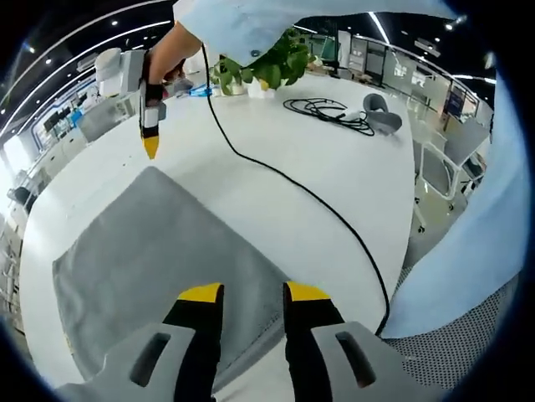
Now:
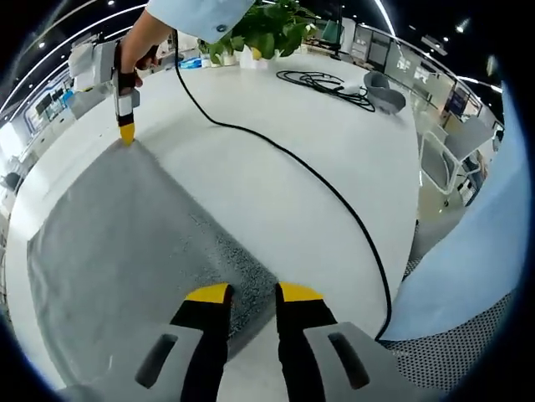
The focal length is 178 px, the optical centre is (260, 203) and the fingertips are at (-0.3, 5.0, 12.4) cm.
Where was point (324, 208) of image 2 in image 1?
[329, 227]
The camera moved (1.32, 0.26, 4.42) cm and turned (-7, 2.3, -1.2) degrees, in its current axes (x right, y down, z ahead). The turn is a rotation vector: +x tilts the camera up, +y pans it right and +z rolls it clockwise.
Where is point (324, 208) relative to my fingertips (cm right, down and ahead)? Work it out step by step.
In image 1: (329, 227)
Lens distortion: small
With the camera's turn undone = (329, 227) rotated by (7, -2.3, 1.2) degrees = (320, 206)
Disparity in x = 320 - 324 = -4 px, too small to triangulate
Depth by eye: about 17.4 cm
Right of the camera: about 6.6 cm
Down from the camera: about 0.5 cm
From the fingertips = (right, down, depth) - fingertips = (6.6, 0.5, 17.4) - (-0.3, 5.0, 12.4) = (6.9, -4.5, 5.0) cm
If I closed now, would that point be between the fingertips? no
